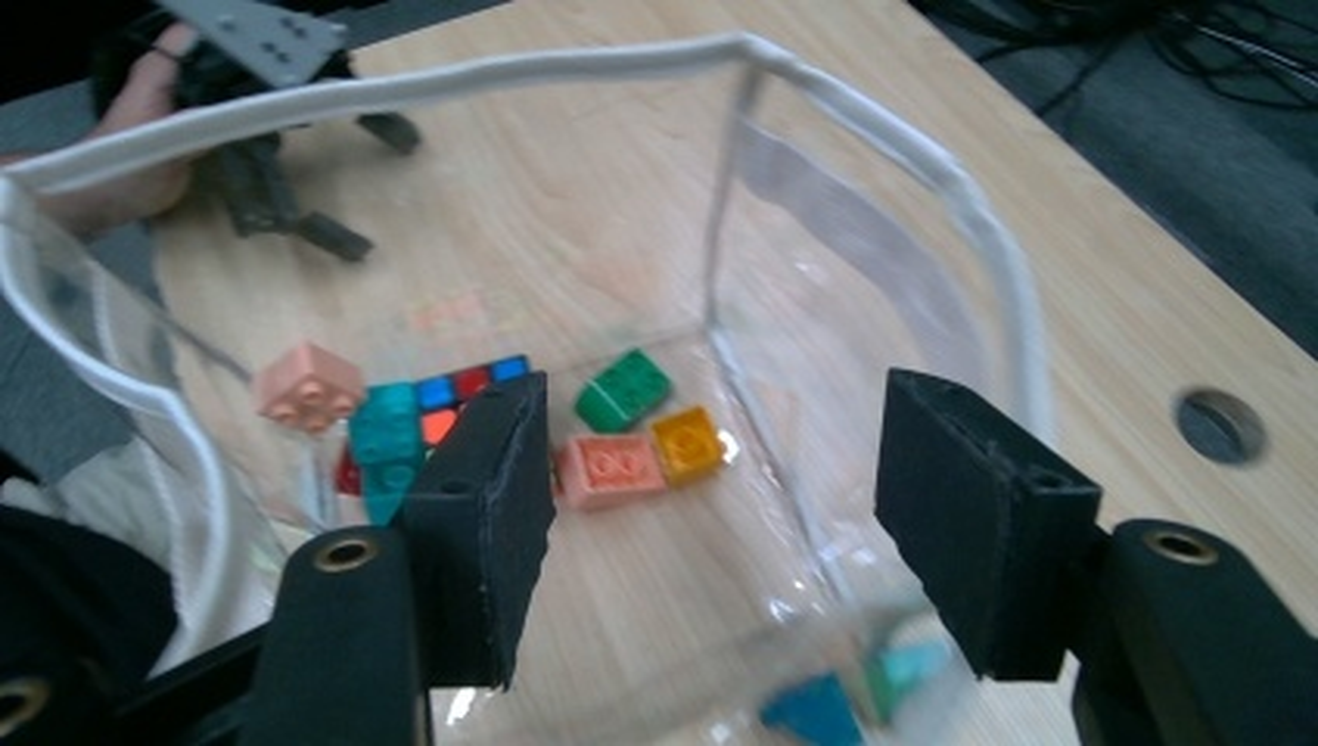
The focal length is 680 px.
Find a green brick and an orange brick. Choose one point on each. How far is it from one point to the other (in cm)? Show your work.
Green brick: pixel (623, 386), depth ≈ 36.4 cm
Orange brick: pixel (691, 446), depth ≈ 35.0 cm
Gap across the image ≈ 4.7 cm
Depth gap = 36.4 - 35.0 = 1.4 cm
Distance = √(gap across the image² + depth gap²) = √(4.7² + 1.4²) = 4.9 cm
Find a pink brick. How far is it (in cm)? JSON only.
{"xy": [610, 470], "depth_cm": 34.1}
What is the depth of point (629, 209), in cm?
45.2
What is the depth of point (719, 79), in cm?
51.5
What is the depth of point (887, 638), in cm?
29.4
